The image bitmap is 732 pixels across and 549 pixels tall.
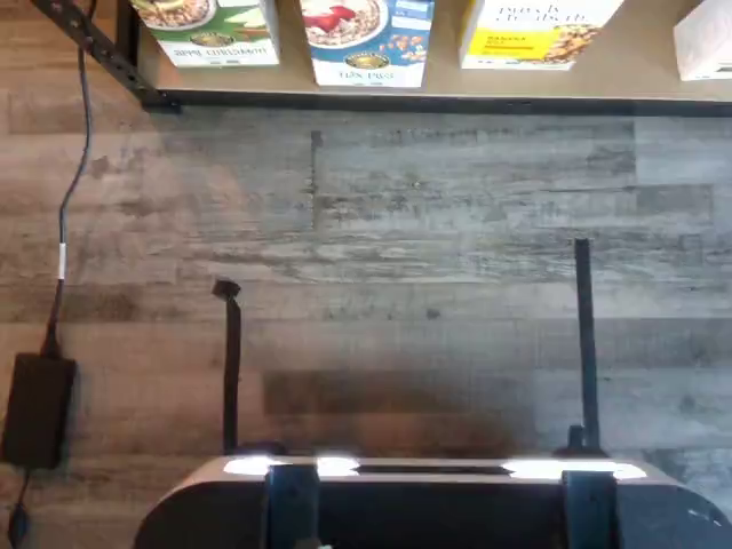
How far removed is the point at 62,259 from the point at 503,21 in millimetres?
621

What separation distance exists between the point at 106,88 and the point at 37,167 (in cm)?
13.8

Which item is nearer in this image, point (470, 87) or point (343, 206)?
point (470, 87)

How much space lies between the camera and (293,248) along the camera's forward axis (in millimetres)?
901

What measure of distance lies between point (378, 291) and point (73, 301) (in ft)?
1.30

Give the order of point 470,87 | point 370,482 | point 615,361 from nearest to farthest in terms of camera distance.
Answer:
1. point 370,482
2. point 470,87
3. point 615,361

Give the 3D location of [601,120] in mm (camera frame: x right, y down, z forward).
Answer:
(293, -216, 903)

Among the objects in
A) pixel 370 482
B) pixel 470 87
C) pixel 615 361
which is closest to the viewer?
pixel 370 482

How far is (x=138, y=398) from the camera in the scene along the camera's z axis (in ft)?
2.95

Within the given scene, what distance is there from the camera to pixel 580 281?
0.89 m

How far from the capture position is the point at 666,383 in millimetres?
888

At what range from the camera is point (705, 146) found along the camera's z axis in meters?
0.90

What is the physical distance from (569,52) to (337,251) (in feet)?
1.19

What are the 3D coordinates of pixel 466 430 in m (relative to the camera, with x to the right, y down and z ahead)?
(0.116, 0.185, 0.889)

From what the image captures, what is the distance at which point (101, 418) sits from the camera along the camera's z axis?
35.44 inches

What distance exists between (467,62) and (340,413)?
0.46 m

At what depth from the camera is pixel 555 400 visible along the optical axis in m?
0.89

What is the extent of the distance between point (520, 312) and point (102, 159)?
583mm

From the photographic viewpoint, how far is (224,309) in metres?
0.90

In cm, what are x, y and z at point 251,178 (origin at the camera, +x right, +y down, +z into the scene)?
(-16.4, -14.2, 90.5)

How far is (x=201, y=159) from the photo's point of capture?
2.978 ft

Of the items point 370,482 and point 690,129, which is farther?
point 690,129

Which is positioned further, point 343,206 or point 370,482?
point 343,206
